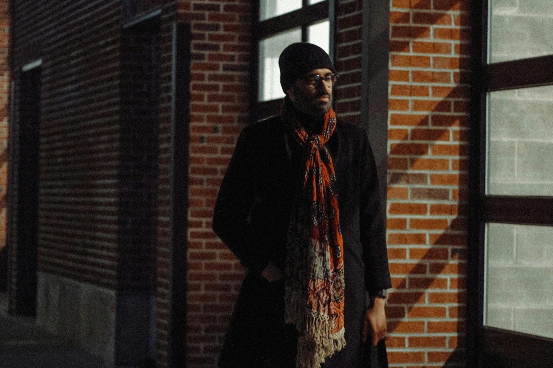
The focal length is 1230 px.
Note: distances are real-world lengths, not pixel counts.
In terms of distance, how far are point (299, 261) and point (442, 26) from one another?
7.89ft

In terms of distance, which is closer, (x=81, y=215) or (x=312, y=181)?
(x=312, y=181)

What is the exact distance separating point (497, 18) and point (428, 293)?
1460 mm

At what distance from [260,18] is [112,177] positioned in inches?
91.6

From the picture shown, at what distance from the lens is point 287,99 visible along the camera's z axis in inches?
180

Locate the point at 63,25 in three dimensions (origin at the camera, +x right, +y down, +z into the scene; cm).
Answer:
(-216, -160, 1260)

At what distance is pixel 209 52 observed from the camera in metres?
9.14

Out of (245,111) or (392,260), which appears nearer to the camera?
(392,260)

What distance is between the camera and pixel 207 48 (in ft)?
30.0

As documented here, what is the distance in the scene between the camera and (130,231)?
413 inches

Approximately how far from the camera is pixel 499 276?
6259 millimetres

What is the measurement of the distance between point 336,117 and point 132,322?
616cm

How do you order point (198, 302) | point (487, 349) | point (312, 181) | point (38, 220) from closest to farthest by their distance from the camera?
point (312, 181) < point (487, 349) < point (198, 302) < point (38, 220)

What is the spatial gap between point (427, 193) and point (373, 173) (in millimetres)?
1783

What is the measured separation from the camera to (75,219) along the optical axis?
12.0 metres

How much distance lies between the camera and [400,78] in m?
6.31

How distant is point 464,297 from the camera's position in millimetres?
6414

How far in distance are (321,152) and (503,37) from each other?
7.01ft

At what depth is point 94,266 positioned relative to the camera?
1123 cm

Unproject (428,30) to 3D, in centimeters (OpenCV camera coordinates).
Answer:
(78, -79, 635)

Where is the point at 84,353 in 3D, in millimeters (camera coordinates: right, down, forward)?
(-1720, 1525, 11078)

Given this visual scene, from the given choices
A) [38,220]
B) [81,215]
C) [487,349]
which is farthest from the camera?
[38,220]

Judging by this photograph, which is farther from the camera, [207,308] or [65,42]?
[65,42]
